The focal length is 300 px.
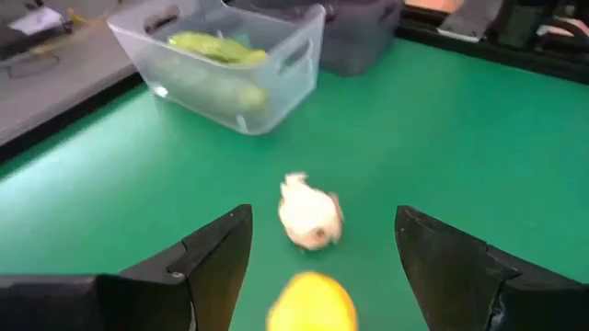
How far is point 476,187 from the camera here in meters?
0.249

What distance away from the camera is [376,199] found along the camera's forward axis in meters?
0.247

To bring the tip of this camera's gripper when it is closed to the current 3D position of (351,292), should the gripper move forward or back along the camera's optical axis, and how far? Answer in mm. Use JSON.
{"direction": "forward", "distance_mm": 90}

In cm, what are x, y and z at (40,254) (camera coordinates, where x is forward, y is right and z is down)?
(22.9, -19.9, 6.7)

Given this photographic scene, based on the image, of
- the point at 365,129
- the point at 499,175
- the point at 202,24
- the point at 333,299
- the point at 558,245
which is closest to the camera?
the point at 333,299

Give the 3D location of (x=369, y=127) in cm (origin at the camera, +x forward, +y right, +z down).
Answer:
(30.4, 7.4, -4.2)

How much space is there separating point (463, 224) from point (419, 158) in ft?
0.235

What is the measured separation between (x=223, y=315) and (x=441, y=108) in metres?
0.312

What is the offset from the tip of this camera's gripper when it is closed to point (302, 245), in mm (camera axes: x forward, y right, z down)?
(96, -7, 34)

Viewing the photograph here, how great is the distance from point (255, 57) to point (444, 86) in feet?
0.713

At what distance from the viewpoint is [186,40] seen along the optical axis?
0.350 m

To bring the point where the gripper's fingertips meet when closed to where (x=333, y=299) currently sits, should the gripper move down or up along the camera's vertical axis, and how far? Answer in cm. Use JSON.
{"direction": "down", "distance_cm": 4.9}

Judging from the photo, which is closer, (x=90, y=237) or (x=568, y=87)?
(x=90, y=237)

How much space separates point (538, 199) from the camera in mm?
237

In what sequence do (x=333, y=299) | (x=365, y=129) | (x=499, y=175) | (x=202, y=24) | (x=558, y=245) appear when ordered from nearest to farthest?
(x=333, y=299) → (x=558, y=245) → (x=499, y=175) → (x=365, y=129) → (x=202, y=24)

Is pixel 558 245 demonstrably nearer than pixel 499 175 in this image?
Yes

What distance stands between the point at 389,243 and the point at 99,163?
0.913ft

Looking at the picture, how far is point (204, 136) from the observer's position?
30.8 centimetres

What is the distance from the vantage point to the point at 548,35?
1.153 feet

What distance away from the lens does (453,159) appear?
10.63 inches

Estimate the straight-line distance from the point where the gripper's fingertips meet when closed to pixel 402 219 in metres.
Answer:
0.027

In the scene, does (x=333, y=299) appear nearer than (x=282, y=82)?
Yes

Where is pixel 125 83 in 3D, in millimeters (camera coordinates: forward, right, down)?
(358, -208, -103)

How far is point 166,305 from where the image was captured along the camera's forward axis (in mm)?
47

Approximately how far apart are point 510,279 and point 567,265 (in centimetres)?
20.5

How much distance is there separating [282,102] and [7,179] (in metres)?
0.272

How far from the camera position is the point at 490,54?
36.5 centimetres
